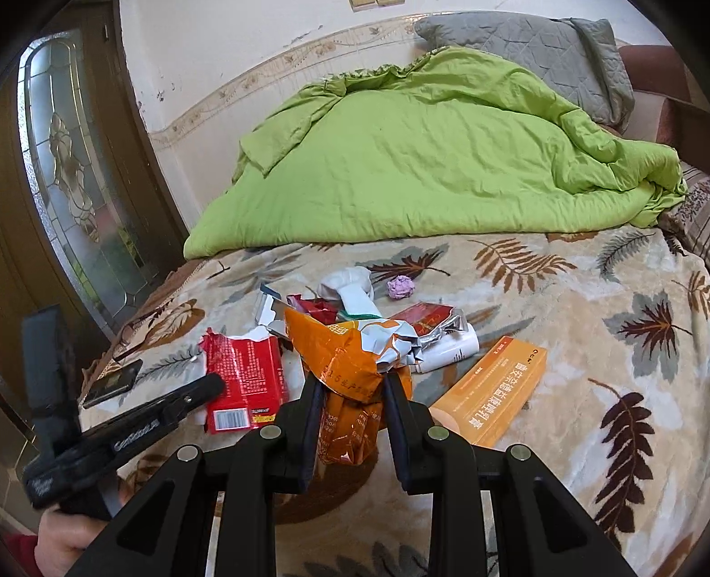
**Question:** In this picture, how far from the camera is the spot at pixel <238, 247>?
**Answer:** 0.606 m

**Question:** What's the extra depth of the spot at pixel <201, 437> beyond the spot at pixel <534, 386>?
**Answer:** 0.037 m

**Question:** Say the depth of the spot at pixel <178, 197>.
**Answer:** 0.986 m

**Question:** I want the one farther from the camera, the spot at pixel <344, 315> or the spot at pixel <253, 387>.
**Answer:** The spot at pixel <344, 315>

**Question:** Please estimate how far the spot at pixel <344, 315> lies from the spot at pixel <253, 387>.
**Answer:** 0.129 m

